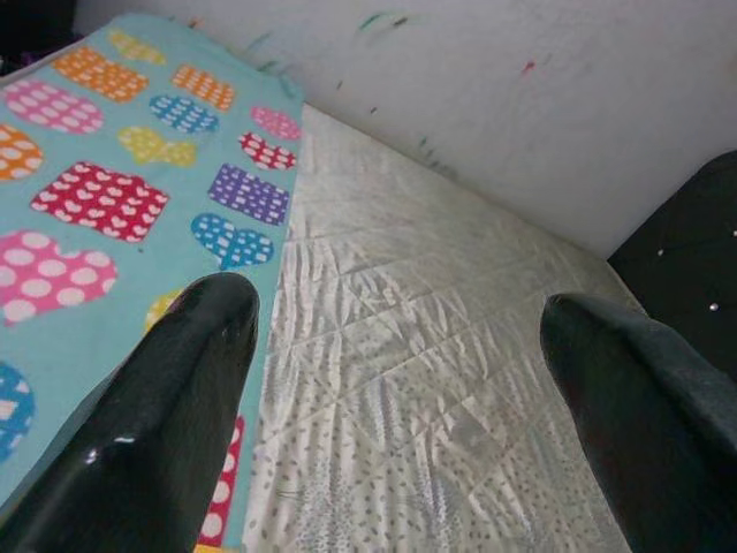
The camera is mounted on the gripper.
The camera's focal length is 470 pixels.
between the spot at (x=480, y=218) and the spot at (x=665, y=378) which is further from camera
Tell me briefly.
Probably the spot at (x=480, y=218).
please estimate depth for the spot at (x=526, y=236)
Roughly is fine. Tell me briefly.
Somewhere near 56in.
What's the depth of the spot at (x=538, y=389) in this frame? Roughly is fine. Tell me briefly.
The camera is 32in from the spot at (x=538, y=389).
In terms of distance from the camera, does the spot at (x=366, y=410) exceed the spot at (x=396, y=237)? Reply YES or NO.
NO.
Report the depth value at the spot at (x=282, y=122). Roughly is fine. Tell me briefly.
It's 42in away.
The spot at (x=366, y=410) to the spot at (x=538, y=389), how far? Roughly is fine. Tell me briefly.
They're about 15in apart.
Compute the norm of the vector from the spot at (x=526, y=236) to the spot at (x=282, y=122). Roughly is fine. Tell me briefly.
Somewhere around 31in.
